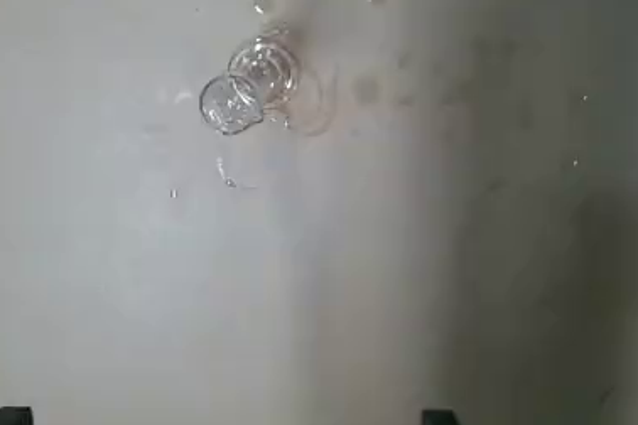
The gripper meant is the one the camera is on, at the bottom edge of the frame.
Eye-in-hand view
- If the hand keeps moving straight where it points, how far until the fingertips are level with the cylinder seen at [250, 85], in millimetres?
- 420 mm.
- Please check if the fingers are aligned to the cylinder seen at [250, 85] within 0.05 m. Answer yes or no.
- No.
